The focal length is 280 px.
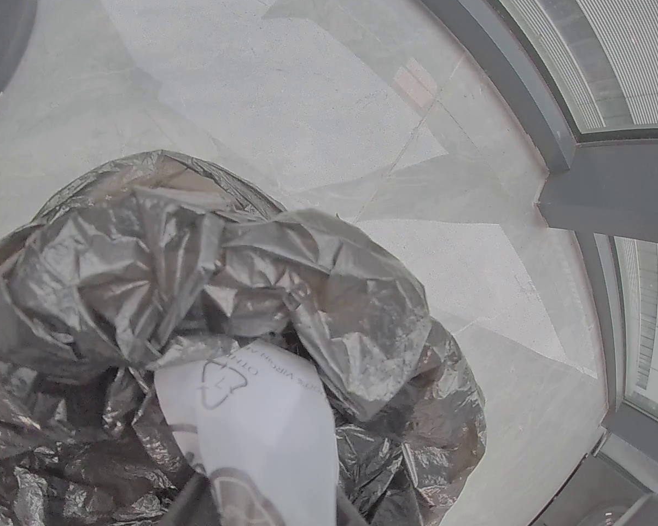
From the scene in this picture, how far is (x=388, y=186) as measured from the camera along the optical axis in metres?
0.346

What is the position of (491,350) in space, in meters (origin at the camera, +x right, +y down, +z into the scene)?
(0.300, 0.150, 0.483)

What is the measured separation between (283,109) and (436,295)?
313mm

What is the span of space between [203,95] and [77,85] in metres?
0.139

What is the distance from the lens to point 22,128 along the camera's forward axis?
0.167 metres

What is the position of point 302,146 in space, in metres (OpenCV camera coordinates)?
(-0.025, -0.126, 0.297)

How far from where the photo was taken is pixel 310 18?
27.7 centimetres

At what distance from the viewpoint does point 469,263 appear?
1.383 feet

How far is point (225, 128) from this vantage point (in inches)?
10.28

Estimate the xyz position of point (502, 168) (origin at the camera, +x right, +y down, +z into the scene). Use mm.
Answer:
(280, -147, 423)

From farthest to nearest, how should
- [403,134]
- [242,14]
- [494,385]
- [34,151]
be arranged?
[494,385] → [403,134] → [242,14] → [34,151]

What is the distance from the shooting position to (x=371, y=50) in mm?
313

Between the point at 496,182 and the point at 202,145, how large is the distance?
42.2cm

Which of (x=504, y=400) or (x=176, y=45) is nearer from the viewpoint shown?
(x=176, y=45)

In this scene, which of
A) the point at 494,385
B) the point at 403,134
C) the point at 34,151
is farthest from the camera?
the point at 494,385

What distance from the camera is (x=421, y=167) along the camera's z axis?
36.2 centimetres

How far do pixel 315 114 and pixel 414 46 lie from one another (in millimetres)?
188

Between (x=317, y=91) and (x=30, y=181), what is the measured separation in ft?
1.077

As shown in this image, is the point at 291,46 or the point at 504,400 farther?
the point at 504,400

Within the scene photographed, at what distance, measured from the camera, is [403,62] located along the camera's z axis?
331mm

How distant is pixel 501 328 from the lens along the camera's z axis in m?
0.482

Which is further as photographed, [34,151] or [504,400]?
[504,400]

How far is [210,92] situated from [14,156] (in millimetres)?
226
